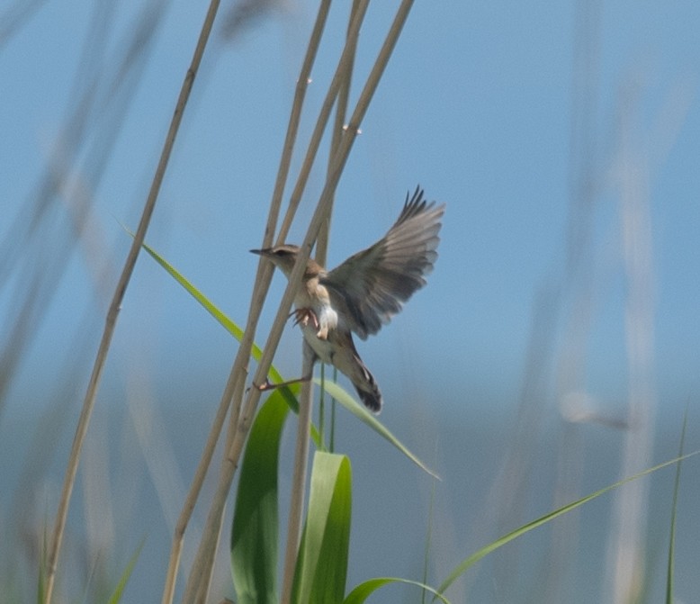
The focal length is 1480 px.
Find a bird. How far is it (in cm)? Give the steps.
Location: (362, 292)
Opposite edges: (266, 389), (432, 202)
Apparent span = √((432 − 266)² + (389 − 202)²) = 250 px
Physical span ≈ 15.3 cm
Distance from the camera = focal length × physical span / apparent span = 1480 × 15.3 / 250 = 90.6 cm
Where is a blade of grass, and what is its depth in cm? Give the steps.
Location: (372, 422)
Opposite edges: (314, 378), (439, 479)
Apparent span = √((439 − 314)² + (479 − 378)²) = 161 px
Physical span ≈ 8.5 cm
Distance from the camera = focal length × physical span / apparent span = 1480 × 8.5 / 161 = 78.1 cm
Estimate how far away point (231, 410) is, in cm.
82.1
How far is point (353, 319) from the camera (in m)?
0.933
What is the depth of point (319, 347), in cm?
88.8
